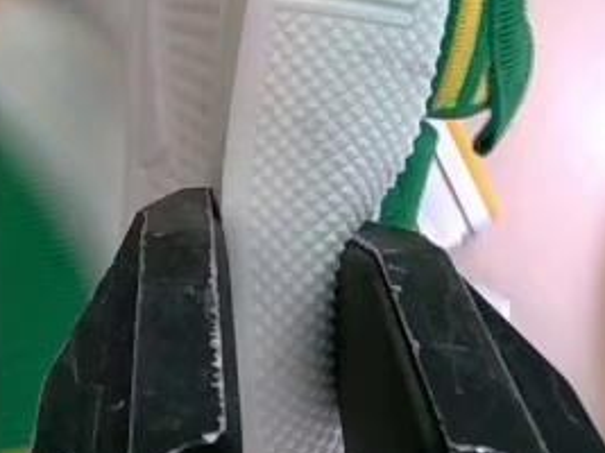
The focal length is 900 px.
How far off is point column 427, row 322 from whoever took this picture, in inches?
3.0 inches
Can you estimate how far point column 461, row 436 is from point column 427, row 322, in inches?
0.5 inches
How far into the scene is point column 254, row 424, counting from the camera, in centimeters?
9.2 centimeters
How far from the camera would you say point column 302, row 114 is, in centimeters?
9.0 centimeters
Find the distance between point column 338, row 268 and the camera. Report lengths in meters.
0.093 meters
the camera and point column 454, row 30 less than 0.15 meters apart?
yes
